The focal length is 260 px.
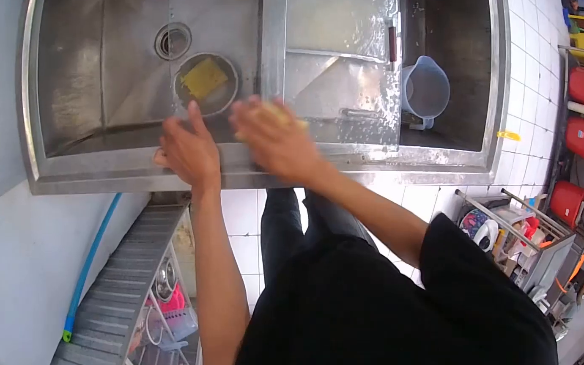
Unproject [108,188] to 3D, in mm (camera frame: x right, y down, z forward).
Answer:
(-366, 9, 425)

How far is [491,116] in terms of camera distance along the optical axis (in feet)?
1.624

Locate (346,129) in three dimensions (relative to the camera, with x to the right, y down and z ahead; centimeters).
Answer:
(9.9, -9.7, 46.0)

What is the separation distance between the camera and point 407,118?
73.1 cm

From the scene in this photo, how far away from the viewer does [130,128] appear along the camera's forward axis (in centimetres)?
70.7

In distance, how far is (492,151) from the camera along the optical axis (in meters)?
0.526

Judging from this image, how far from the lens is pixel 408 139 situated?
0.733 meters

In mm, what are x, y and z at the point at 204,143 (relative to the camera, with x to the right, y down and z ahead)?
(-140, -64, 396)

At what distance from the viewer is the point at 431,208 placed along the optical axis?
1633 mm

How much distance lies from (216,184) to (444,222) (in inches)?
13.57

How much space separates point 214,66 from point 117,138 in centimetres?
39.5

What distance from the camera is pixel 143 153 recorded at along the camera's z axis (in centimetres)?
44.1

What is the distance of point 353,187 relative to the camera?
1.382 feet

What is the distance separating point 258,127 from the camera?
41.2 centimetres
